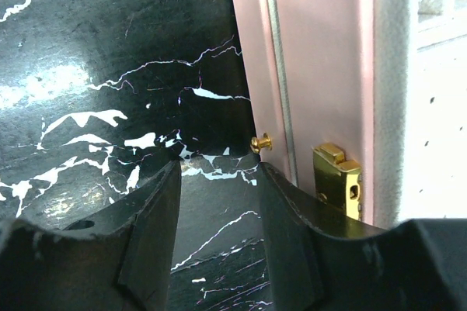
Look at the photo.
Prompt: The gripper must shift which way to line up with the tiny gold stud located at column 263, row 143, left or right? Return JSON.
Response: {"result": "right"}

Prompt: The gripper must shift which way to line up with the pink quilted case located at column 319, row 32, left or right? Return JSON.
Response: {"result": "right"}

